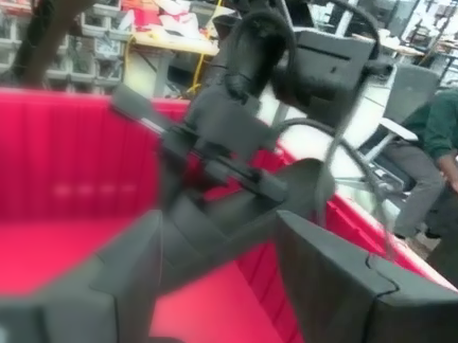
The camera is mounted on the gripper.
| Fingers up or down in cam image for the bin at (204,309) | down |
